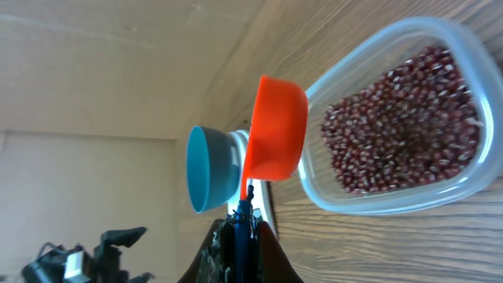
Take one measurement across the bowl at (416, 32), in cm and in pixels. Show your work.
Real size ≈ 12.4 cm
Opposite edges: (400, 20), (400, 212)
Apparent size = 212 − 20 = 192 px
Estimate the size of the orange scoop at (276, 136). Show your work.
Real size ≈ 5.7 cm
Opposite edges: (269, 180), (286, 80)
Apparent size = √((286 − 269)² + (180 − 80)²) = 101 px
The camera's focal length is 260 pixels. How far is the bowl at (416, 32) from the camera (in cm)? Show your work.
Distance = focal length × real size ÷ apparent size = 260 × 12.4 ÷ 192 = 16.8 cm
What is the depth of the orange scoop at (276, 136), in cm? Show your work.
Distance = focal length × real size ÷ apparent size = 260 × 5.7 ÷ 101 = 14.7 cm
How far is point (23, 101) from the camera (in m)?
0.745
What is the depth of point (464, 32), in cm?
13.6
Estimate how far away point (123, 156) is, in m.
1.132
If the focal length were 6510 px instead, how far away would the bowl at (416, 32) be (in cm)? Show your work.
Distance = focal length × real size ÷ apparent size = 6510 × 12.4 ÷ 192 = 420.4 cm
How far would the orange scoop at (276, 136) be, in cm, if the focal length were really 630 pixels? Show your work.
Distance = focal length × real size ÷ apparent size = 630 × 5.7 ÷ 101 = 35.6 cm
